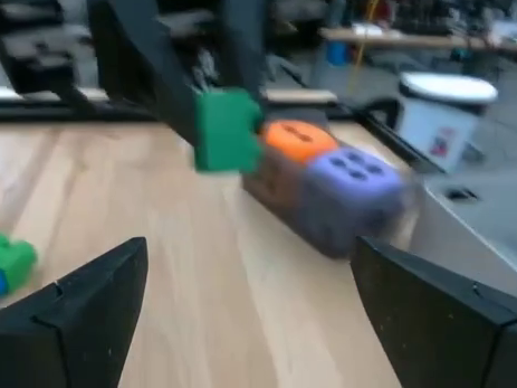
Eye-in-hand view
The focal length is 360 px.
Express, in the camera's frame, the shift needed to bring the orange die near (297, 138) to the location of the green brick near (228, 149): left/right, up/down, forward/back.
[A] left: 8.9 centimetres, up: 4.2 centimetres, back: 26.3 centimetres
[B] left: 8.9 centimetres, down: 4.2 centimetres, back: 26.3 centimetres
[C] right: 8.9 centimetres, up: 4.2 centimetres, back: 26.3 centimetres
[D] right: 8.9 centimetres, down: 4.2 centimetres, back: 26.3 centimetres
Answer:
B
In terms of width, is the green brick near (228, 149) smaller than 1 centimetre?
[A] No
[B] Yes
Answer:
A
